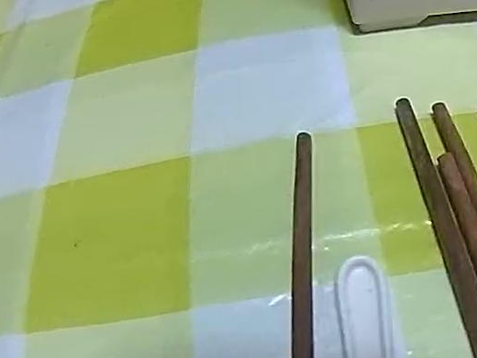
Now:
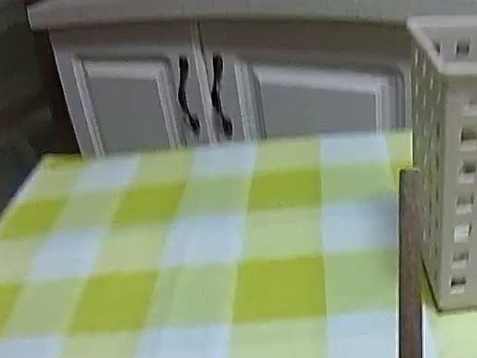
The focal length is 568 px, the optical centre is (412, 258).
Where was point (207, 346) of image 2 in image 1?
[41, 112]
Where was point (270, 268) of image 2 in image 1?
[133, 3]
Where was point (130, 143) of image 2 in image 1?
out of view
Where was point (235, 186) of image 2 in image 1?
out of view
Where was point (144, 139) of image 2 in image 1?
out of view
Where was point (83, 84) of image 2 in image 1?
out of view
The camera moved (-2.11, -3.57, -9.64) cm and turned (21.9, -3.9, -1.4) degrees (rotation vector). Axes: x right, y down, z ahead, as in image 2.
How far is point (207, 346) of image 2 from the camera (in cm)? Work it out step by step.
Same point in image 1: (41, 112)
Lens distortion: too large to triangulate
Estimated depth: about 30.6 cm
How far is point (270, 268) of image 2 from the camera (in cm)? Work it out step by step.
Same point in image 1: (133, 3)
Lens distortion: too large to triangulate
Estimated depth: about 36.0 cm
